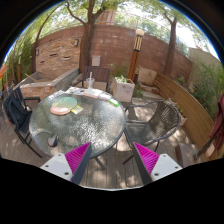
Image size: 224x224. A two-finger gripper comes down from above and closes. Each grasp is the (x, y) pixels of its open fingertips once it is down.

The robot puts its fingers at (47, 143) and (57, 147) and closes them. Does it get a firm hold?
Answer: Yes

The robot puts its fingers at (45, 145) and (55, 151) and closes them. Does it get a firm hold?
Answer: No

